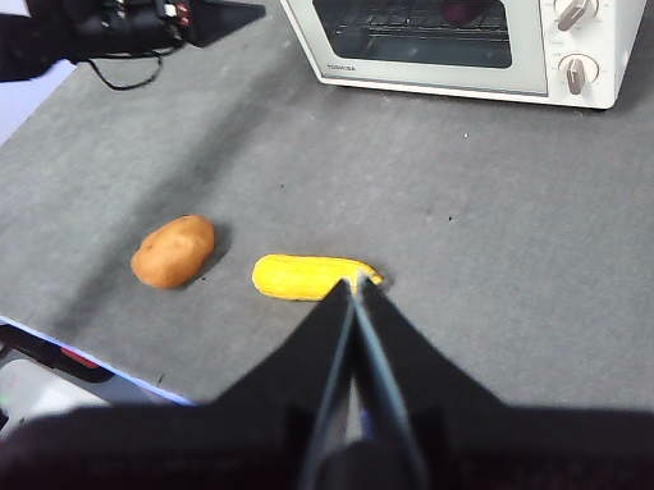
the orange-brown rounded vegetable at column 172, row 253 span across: 6.4 centimeters
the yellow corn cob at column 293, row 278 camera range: 55.3 centimeters
